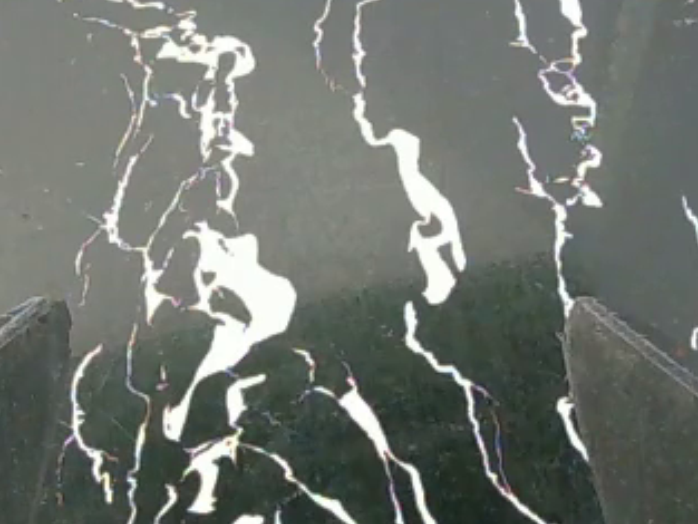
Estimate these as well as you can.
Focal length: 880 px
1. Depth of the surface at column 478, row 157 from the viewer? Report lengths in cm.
24.1 centimeters.
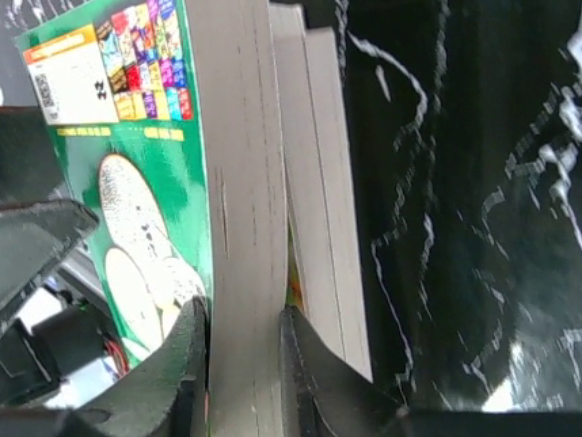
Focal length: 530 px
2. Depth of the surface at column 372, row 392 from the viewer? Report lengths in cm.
8.4 centimeters.
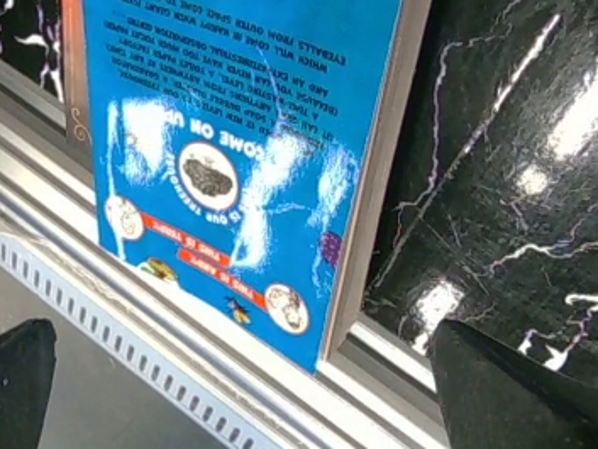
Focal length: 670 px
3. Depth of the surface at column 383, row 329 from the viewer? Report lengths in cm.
31.9 centimeters.
